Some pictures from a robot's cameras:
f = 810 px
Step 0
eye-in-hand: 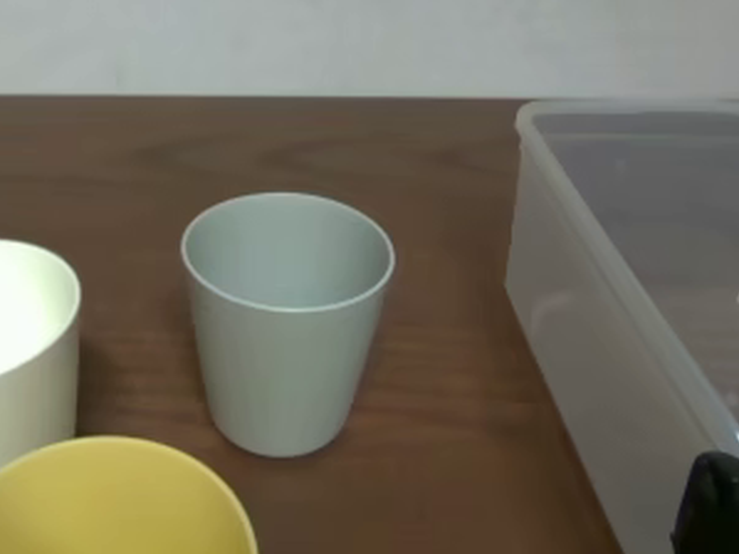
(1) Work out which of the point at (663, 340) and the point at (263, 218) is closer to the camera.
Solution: the point at (663, 340)
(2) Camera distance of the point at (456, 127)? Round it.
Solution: 23 in
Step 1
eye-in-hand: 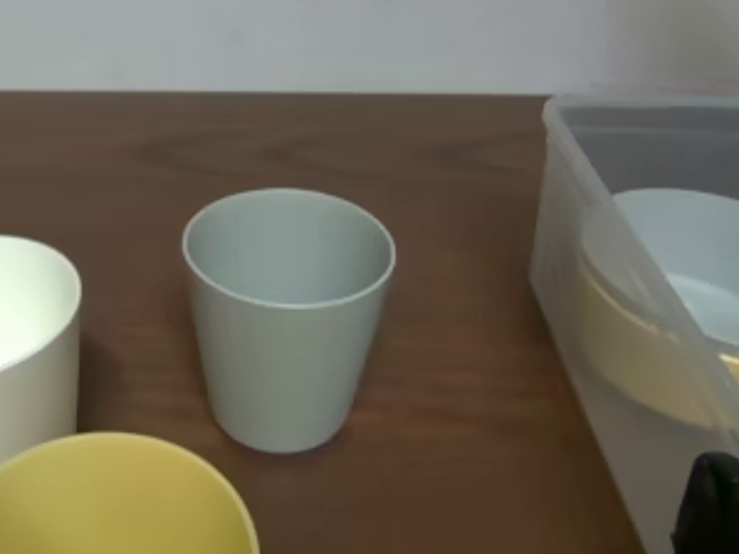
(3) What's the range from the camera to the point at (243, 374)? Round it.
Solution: 11 in
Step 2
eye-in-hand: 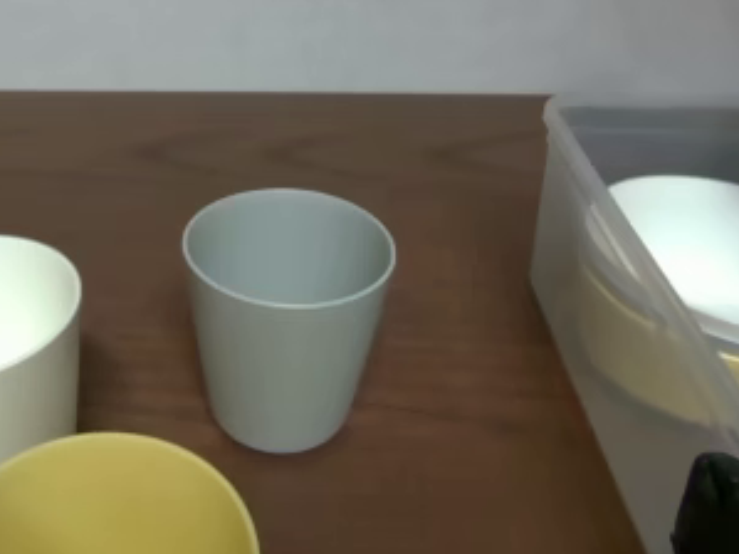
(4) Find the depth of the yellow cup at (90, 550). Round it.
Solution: 9 in
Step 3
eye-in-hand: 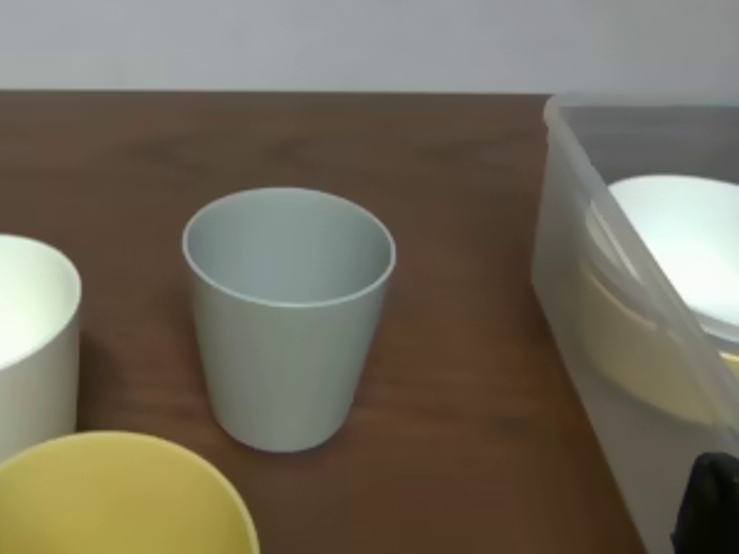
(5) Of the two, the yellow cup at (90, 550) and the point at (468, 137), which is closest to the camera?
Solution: the yellow cup at (90, 550)
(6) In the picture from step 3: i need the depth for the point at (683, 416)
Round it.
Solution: 10 in
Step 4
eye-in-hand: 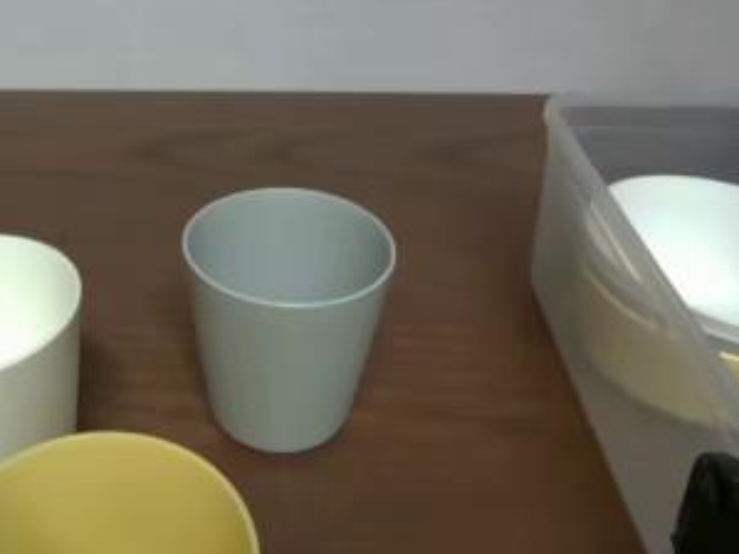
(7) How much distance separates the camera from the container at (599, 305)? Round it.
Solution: 12 in
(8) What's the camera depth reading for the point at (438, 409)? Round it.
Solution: 14 in
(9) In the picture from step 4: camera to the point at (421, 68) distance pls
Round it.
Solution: 23 in
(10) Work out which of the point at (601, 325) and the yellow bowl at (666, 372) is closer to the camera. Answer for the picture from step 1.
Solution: the yellow bowl at (666, 372)
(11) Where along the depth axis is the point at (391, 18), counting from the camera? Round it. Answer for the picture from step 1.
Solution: 22 in
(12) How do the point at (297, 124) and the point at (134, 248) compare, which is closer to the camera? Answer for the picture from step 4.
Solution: the point at (134, 248)
